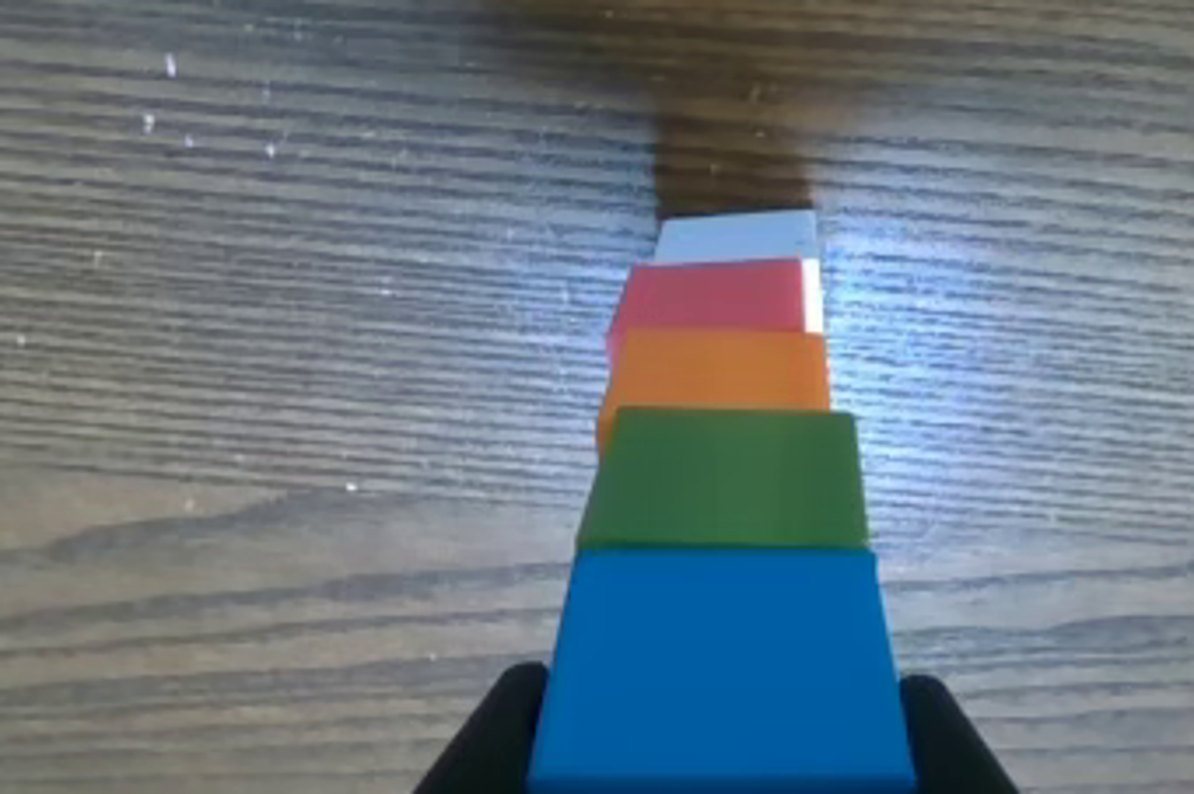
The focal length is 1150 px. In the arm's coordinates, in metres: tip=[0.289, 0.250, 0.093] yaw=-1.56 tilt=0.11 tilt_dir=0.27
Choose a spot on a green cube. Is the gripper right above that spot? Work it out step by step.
Green cube: at (723, 477)
Going straight down, the gripper lands at: (736, 737)
Offset right in the picture ≈ -0.002 m
Offset up in the picture ≈ 0.017 m
Picture right, in the arm's axes = (cos(yaw), sin(yaw)) = (cos(-1.56), sin(-1.56)) = (0.011, -1.000)
Picture up, in the arm's axes = (-sin(yaw), cos(yaw)) = (1.000, 0.011)
Move = offset right * picture right + offset up * picture up = -0.002 * (0.011, -1.000) + 0.017 * (1.000, 0.011) = (0.017, 0.002) m
Target = tip + move = (0.289, 0.250) + (0.017, 0.002) = (0.306, 0.252) m
Length of the move = sqrt(0.017^2 + 0.002^2) = 0.017 m
Lined up (within 0.02 m)? 0.017 < 0.02, so yes
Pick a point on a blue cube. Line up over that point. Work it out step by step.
Blue cube: at (719, 725)
Going straight down, the gripper lands at: (736, 737)
Offset right in the picture ≈ -0.001 m
Offset up in the picture ≈ 0.013 m
Picture right, in the arm's axes = (cos(yaw), sin(yaw)) = (cos(-1.56), sin(-1.56)) = (0.011, -1.000)
Picture up, in the arm's axes = (-sin(yaw), cos(yaw)) = (1.000, 0.011)
Move = offset right * picture right + offset up * picture up = -0.001 * (0.011, -1.000) + 0.013 * (1.000, 0.011) = (0.013, 0.001) m
Target = tip + move = (0.289, 0.250) + (0.013, 0.001) = (0.302, 0.251) m
Length of the move = sqrt(0.013^2 + 0.001^2) = 0.013 m
Lined up before moving (within 0.02 m)? 0.013 < 0.02, so yes
